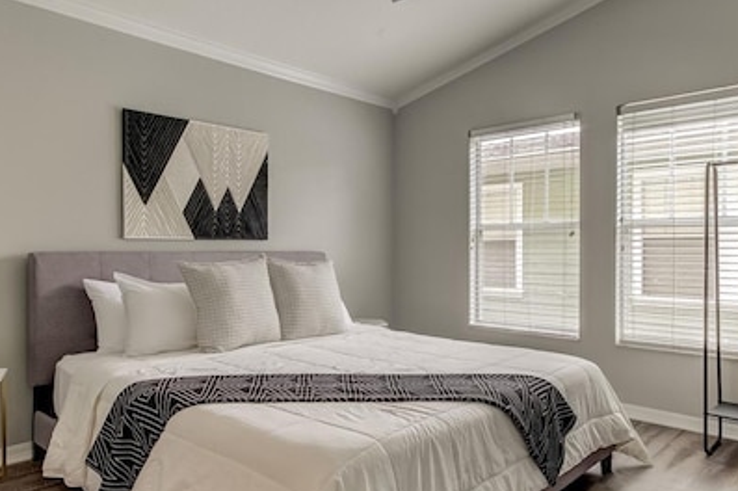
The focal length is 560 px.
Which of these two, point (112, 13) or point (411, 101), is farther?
point (411, 101)

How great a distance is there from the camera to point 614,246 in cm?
392

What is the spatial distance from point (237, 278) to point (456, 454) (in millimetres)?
1805

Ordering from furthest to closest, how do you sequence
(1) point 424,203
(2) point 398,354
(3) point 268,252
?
(1) point 424,203 > (3) point 268,252 > (2) point 398,354

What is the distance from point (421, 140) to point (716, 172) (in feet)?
8.05

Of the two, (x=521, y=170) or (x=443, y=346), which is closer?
(x=443, y=346)

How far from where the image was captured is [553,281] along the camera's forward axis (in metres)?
4.27

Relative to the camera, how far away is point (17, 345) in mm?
3140

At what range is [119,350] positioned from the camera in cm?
310

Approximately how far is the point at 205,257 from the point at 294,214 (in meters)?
0.90

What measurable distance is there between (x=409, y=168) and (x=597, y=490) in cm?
329

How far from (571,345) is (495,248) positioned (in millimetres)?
995

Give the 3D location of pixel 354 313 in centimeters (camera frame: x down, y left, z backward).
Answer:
(61, 13, -501)

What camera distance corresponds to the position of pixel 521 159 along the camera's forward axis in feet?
14.7

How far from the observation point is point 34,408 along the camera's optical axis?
316 cm

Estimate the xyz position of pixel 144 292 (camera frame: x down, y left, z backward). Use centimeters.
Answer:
(26, 122, -310)

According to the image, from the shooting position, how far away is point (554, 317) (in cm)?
426

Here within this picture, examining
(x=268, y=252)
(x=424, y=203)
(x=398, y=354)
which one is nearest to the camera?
(x=398, y=354)

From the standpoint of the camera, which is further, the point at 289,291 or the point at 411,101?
the point at 411,101

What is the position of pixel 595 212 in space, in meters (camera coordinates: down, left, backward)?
(-0.23, -1.64, -4.00)

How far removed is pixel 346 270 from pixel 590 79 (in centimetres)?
246

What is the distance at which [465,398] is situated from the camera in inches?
83.1

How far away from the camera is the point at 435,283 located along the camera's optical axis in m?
5.03
